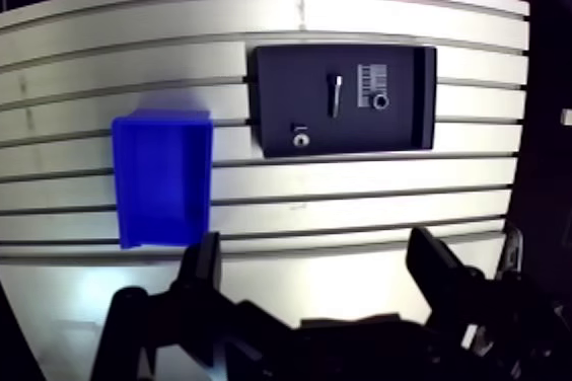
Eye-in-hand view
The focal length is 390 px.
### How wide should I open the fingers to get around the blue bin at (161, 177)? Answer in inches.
Looks like 4.0 in.

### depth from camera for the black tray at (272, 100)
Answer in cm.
I'd estimate 43.1 cm.

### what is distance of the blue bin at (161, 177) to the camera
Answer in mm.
About 467 mm from the camera.

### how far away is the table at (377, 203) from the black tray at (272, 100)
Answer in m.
Best guess: 0.195 m.

